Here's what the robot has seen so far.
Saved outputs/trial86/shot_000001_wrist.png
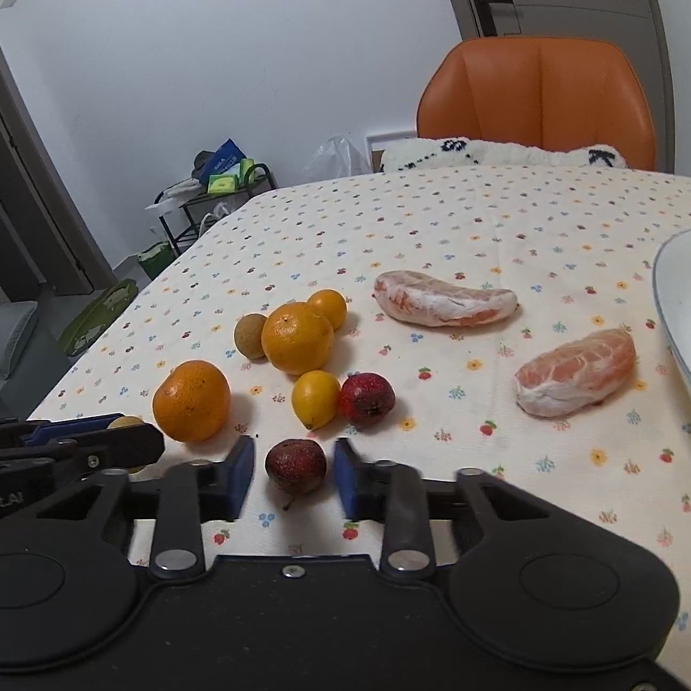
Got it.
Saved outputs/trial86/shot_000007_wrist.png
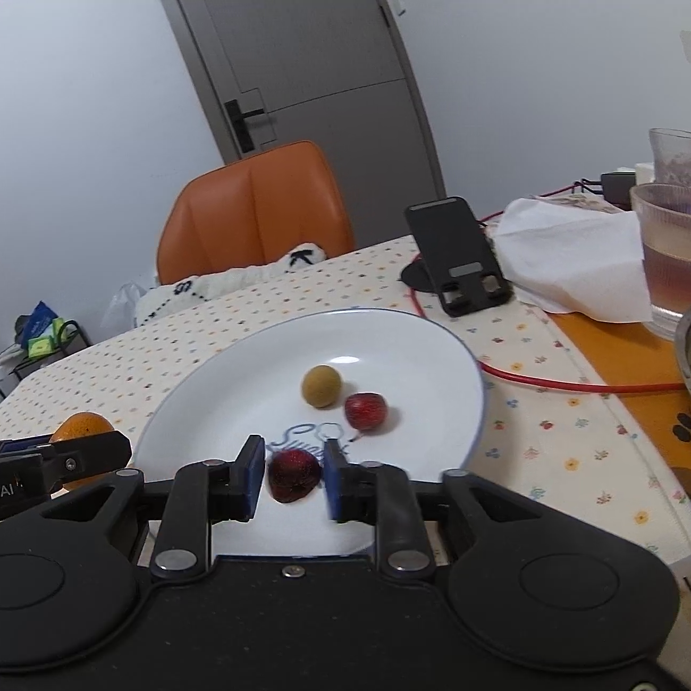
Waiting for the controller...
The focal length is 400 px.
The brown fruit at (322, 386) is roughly 2.7 cm across.
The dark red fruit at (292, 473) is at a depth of 12.5 cm.
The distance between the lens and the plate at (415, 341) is 24.7 cm.
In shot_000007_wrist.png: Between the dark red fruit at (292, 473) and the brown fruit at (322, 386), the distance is 13.2 cm.
